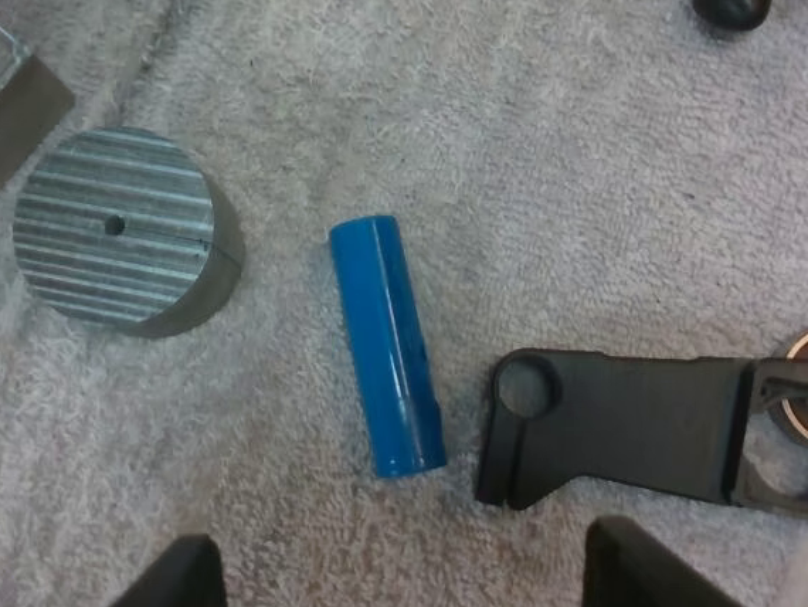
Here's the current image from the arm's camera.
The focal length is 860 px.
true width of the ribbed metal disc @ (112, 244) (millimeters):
56
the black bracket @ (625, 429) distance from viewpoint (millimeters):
206
